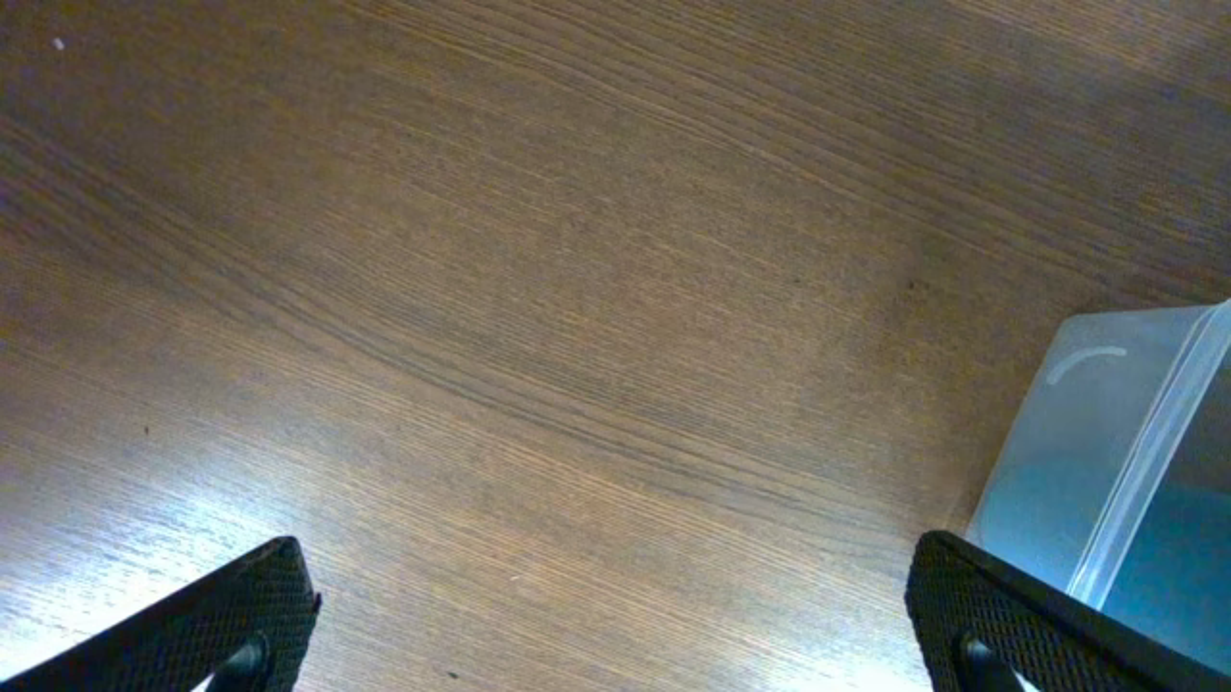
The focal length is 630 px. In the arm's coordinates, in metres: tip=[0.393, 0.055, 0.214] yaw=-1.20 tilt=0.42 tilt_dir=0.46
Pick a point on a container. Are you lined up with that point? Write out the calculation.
Container: at (1105, 506)
Going straight down, the gripper lands at: (631, 396)
Error right in the picture ≈ 0.163 m
Error up in the picture ≈ -0.023 m
Picture right, in the arm's axes = (cos(yaw), sin(yaw)) = (cos(-1.20), sin(-1.20)) = (0.362, -0.932)
Picture up, in the arm's axes = (-sin(yaw), cos(yaw)) = (0.932, 0.362)
Move = error right × picture right + error up × picture up = 0.163 × (0.362, -0.932) + (-0.023) × (0.932, 0.362) = (0.038, -0.160) m
Target = tip + move = (0.393, 0.055) + (0.038, -0.160) = (0.431, -0.105) m
Length of the move = √(0.038² + (-0.160)²) = 0.164 m
Lined up (within 0.02 m)? 0.164 ≥ 0.02, so no
